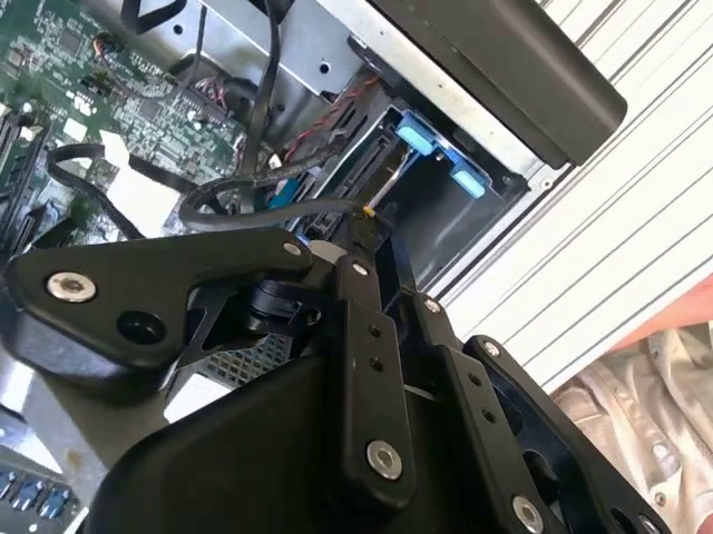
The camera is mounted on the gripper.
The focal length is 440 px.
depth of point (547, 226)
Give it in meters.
Depth: 0.382 meters.
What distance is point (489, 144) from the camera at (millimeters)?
Depth: 173 millimeters.
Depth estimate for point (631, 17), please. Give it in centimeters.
The camera is 30.4 centimeters from point (631, 17).
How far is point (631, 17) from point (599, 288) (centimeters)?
They're about 22.8 centimeters apart.
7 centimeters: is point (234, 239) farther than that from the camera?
Yes.
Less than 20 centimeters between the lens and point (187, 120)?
No.
